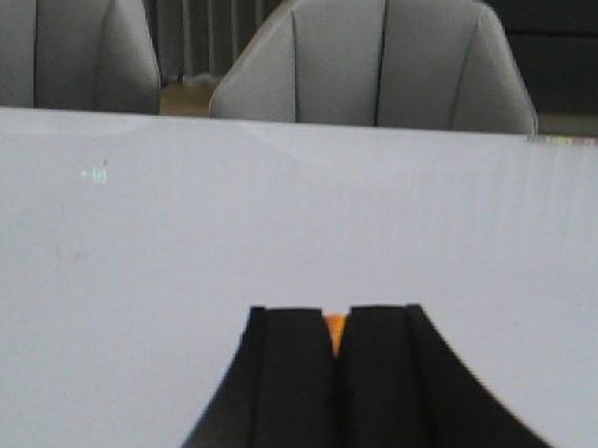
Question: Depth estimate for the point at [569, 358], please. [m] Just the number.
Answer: 0.452

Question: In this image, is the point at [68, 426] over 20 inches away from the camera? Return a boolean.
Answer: false

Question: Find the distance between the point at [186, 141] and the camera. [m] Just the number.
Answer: 0.838

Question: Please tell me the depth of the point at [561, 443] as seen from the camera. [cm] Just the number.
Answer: 38.3

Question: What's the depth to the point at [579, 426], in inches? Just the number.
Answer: 15.6

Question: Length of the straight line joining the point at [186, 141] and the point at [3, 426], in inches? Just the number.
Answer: 19.4

